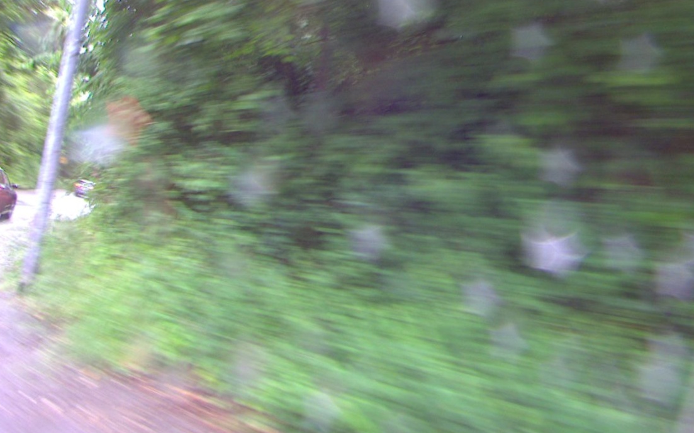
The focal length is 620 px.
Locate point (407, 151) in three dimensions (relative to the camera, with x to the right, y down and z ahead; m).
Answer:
(0.47, -0.48, 4.74)

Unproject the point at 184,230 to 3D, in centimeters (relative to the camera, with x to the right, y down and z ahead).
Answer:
(-168, 14, 664)

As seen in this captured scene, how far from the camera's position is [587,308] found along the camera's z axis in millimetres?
3537

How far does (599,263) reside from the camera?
10.8ft

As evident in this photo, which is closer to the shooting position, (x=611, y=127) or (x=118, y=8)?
(x=611, y=127)

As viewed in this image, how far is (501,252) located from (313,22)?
2.19 m

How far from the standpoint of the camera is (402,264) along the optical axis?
4.21m

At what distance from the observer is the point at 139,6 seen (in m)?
7.68

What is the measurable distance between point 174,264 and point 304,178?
4.90 feet

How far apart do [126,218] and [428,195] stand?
4.10 metres

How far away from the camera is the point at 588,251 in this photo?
10.7 feet

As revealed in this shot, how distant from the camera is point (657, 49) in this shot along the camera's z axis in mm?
3117

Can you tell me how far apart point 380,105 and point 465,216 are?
5.35 feet

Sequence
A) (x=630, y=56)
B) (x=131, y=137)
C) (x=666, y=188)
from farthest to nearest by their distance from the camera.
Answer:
(x=131, y=137), (x=666, y=188), (x=630, y=56)

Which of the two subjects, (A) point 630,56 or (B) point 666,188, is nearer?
(A) point 630,56

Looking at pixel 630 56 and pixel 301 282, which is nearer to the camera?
pixel 630 56

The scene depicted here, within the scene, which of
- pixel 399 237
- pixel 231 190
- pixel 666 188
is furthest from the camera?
pixel 231 190

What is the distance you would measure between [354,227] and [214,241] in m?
1.83

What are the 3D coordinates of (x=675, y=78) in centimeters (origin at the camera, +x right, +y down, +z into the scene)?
(169, -68, 306)

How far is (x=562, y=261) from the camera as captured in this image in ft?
11.3

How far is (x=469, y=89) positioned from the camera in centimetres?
449

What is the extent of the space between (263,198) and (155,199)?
79.4 inches

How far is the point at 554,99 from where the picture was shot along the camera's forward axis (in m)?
3.54
